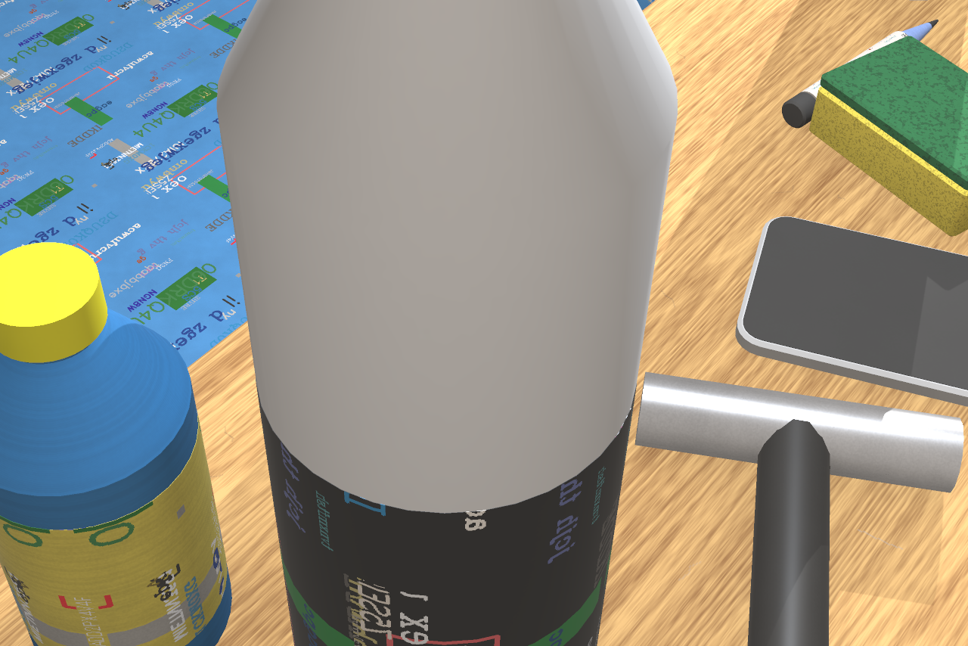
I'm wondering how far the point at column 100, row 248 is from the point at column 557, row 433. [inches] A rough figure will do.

56 in

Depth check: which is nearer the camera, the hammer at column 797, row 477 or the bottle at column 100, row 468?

the bottle

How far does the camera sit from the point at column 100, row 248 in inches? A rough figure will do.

64 in

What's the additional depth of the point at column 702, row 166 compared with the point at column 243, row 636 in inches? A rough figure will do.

7 in

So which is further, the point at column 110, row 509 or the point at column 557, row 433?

the point at column 110, row 509

